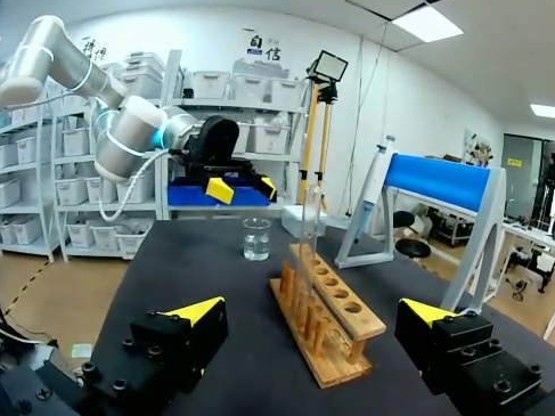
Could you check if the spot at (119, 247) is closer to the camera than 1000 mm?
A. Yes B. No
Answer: B
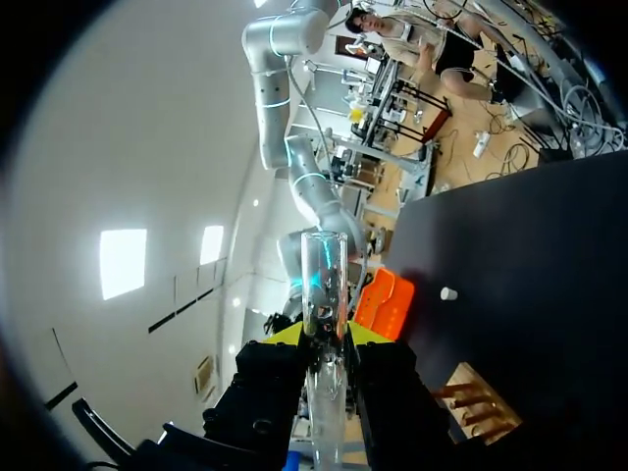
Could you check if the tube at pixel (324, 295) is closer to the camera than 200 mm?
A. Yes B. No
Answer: A
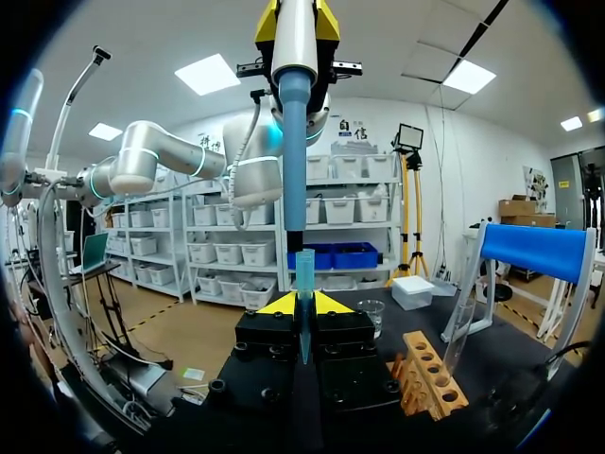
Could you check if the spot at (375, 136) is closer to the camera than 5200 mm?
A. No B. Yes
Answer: B
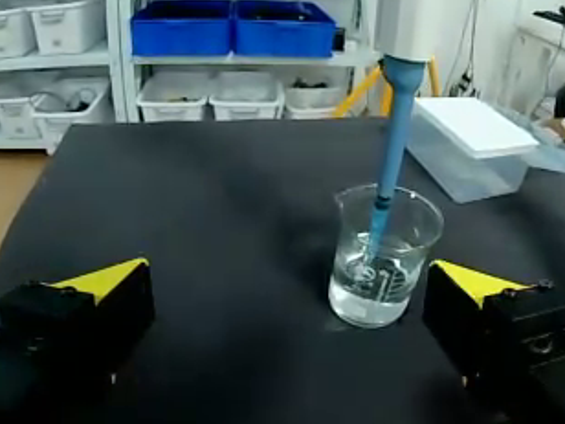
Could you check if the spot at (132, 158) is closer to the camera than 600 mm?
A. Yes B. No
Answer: A
